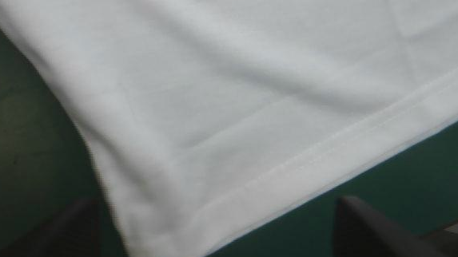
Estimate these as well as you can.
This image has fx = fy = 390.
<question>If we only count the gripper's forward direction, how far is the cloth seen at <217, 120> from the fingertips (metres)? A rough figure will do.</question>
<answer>Looks like 0.07m.</answer>
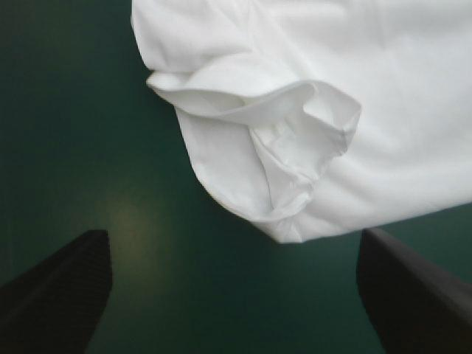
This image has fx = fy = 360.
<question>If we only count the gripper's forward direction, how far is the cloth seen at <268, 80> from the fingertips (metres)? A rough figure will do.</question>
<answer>Looks like 0.14m.</answer>
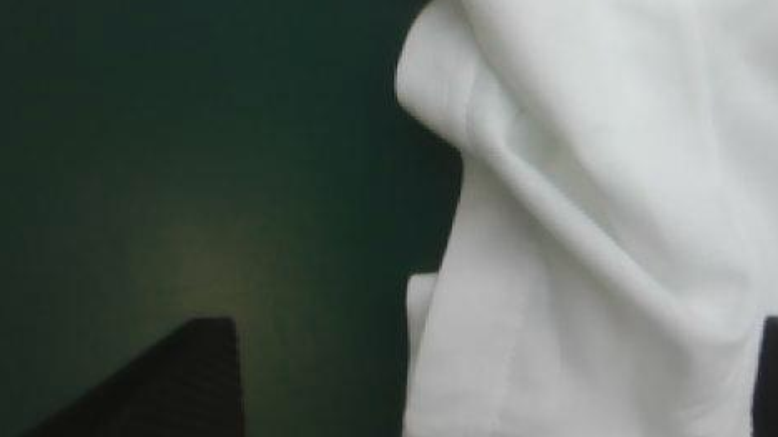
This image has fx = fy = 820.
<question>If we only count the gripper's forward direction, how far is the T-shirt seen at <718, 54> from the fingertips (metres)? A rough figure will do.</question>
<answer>Looks like 0.11m.</answer>
